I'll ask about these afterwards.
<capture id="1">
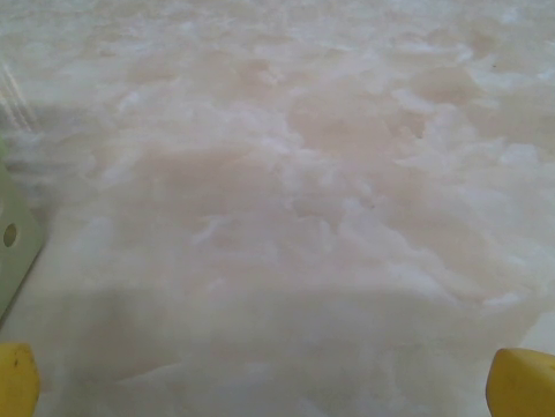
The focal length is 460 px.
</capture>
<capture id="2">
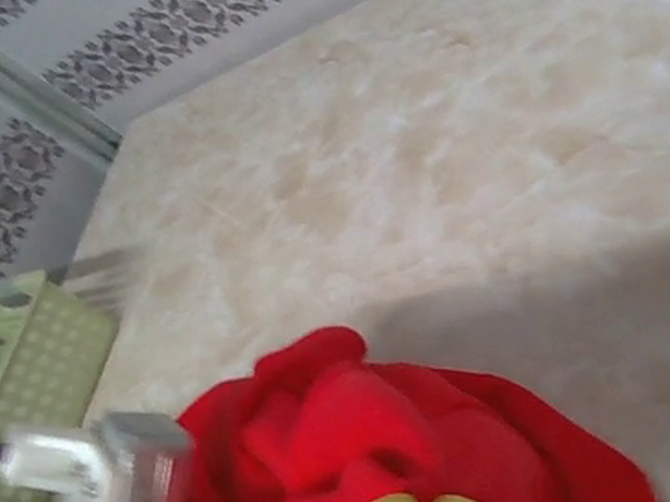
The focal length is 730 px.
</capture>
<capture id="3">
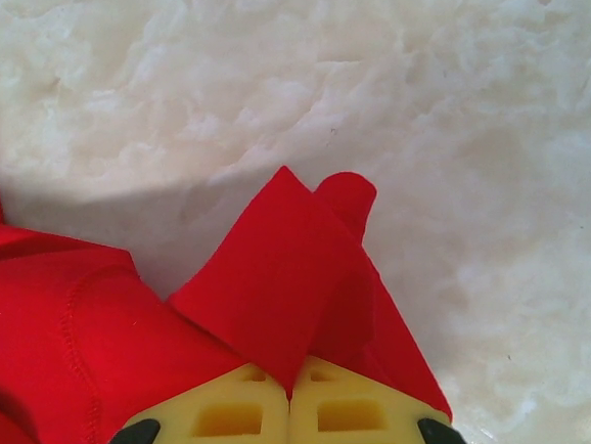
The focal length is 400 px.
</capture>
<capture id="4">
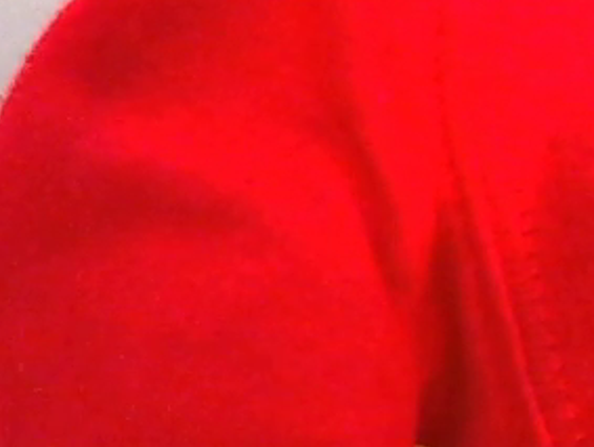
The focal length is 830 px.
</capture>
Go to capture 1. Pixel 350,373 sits 15.4 cm from the camera.
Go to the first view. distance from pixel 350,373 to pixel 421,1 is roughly 27.5 cm
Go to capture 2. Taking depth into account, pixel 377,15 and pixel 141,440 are 49.4 cm apart.
